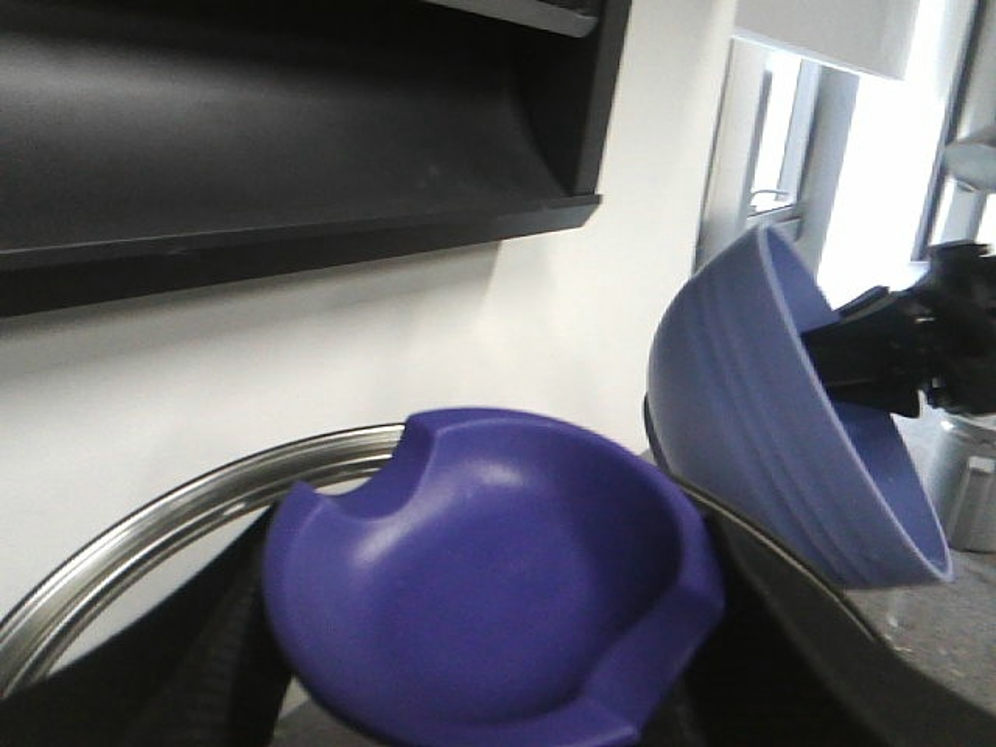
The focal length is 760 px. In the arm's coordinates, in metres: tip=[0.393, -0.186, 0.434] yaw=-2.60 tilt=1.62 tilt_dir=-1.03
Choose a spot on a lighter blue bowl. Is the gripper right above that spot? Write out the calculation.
Lighter blue bowl: at (777, 422)
Where the gripper would land: (496, 560)
Error right in the picture ≈ 0.093 m
Error up in the picture ≈ 0.127 m
Picture right, in the arm's axes = (cos(yaw), sin(yaw)) = (cos(-2.60), sin(-2.60)) = (-0.857, -0.516)
Picture up, in the arm's axes = (-sin(yaw), cos(yaw)) = (0.516, -0.857)
Move = error right * picture right + error up * picture up = 0.093 * (-0.857, -0.516) + 0.127 * (0.516, -0.857) = (-0.014, -0.157) m
New position = tip + move = (0.393, -0.186) + (-0.014, -0.157) = (0.379, -0.343) m
Length of the move = sqrt((-0.014)^2 + (-0.157)^2) = 0.158 m
Lined up (within 0.02 m)? 0.158 >= 0.02, so no
